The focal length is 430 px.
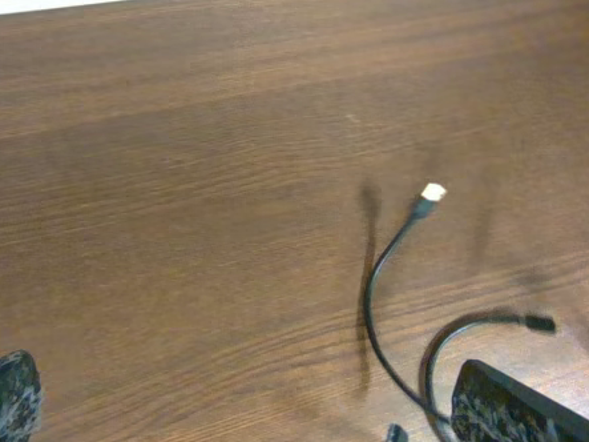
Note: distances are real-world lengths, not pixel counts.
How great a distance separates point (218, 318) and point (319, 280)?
9.4 centimetres

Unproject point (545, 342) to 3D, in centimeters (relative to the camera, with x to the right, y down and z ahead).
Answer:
(22.6, 11.0, 40.7)

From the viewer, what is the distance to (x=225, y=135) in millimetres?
417

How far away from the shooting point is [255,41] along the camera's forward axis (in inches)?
18.50

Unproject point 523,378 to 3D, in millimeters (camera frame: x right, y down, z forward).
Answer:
(197, 137, 389)

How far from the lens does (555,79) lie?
1.788 feet

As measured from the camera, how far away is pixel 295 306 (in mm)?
368

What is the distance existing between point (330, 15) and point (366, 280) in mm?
315

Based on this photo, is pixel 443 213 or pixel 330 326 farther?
pixel 443 213

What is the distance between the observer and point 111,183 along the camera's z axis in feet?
1.224

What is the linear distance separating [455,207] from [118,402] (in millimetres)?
352

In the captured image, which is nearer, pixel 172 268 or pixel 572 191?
pixel 172 268

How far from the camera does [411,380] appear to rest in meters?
0.367

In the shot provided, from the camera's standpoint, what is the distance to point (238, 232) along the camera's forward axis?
382 mm

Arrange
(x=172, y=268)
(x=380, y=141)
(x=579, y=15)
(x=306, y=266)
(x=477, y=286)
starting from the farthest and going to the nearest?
(x=579, y=15) → (x=380, y=141) → (x=477, y=286) → (x=306, y=266) → (x=172, y=268)

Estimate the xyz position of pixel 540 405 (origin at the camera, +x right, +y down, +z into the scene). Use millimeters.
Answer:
(41, 31, 76)

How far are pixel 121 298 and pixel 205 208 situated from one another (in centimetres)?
10.6

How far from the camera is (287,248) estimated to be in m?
0.387

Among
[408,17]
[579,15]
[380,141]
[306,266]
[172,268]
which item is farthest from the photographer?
[579,15]

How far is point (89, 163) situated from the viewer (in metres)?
0.376

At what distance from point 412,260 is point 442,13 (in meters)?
0.329

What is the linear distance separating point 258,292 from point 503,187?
28.1 centimetres

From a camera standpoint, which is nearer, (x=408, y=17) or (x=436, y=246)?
(x=436, y=246)
